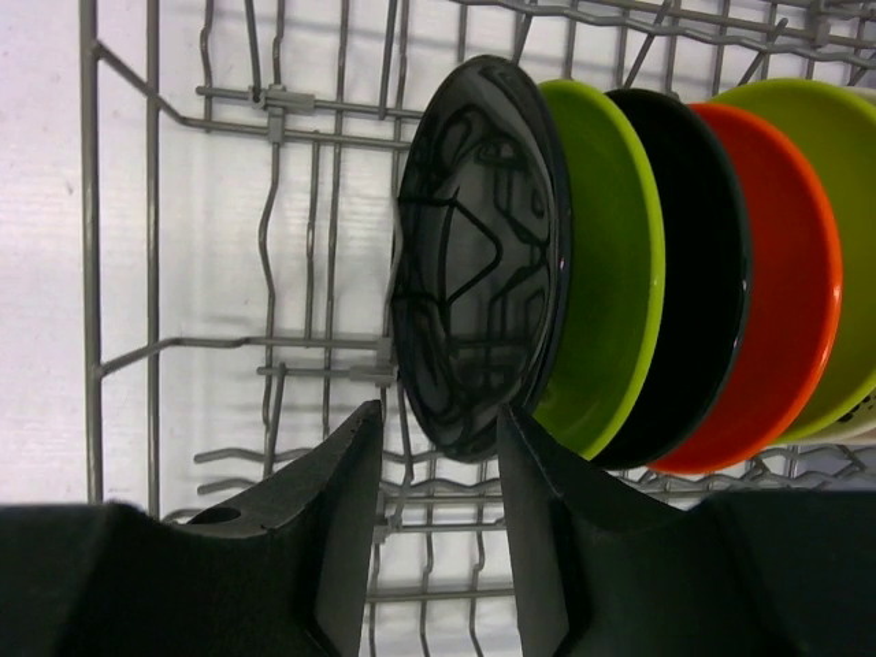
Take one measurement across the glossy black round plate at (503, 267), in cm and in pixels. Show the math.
Physical size ≈ 13.3 cm
Edge pixels: (469, 461), (495, 58)
Size in the image = √((495 − 469)² + (461 − 58)²) = 404 px
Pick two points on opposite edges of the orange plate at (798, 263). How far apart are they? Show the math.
Physical size ≈ 11.3 cm
Edge pixels: (737, 462), (774, 128)
Size in the image = √((774 − 737)² + (462 − 128)²) = 336 px
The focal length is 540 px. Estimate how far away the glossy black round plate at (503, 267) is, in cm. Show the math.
Depth = focal length × physical size / size in the image = 540 × 13.3 / 404 = 17.8 cm
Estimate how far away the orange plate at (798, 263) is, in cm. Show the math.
Depth = focal length × physical size / size in the image = 540 × 11.3 / 336 = 18.2 cm
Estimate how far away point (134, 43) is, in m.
0.241
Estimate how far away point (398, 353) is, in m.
0.255
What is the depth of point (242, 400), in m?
0.270
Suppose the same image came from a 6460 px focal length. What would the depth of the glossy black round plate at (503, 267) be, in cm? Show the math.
Depth = focal length × physical size / size in the image = 6460 × 13.3 / 404 = 212.7 cm
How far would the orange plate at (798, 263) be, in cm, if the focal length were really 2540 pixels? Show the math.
Depth = focal length × physical size / size in the image = 2540 × 11.3 / 336 = 85.4 cm
